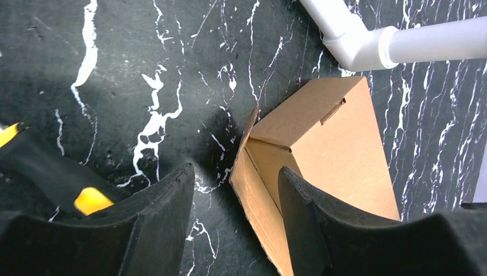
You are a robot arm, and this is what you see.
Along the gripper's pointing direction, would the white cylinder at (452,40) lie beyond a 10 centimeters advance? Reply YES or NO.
NO.
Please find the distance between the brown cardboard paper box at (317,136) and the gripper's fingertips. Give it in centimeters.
6.0 centimeters.
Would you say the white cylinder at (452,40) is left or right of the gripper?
Right.
